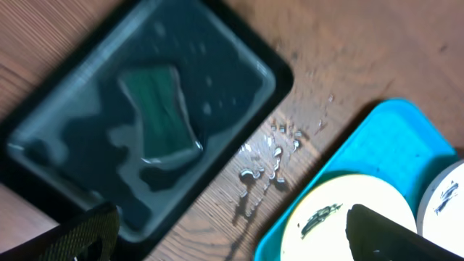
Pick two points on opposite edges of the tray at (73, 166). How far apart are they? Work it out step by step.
Actual size: about 19.7 cm
Opposite edges: (71, 56), (211, 178)
Size in pixels = sqrt((211 - 71)^2 + (178 - 56)^2) = 186 px
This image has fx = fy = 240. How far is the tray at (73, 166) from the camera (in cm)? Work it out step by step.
Depth = focal length * actual size / size in pixels = 240 * 19.7 / 186 = 25.4 cm
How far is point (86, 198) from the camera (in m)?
0.249
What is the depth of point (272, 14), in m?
0.282
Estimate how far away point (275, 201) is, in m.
0.293
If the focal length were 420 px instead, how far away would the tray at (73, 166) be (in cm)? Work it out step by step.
Depth = focal length * actual size / size in pixels = 420 * 19.7 / 186 = 44.5 cm
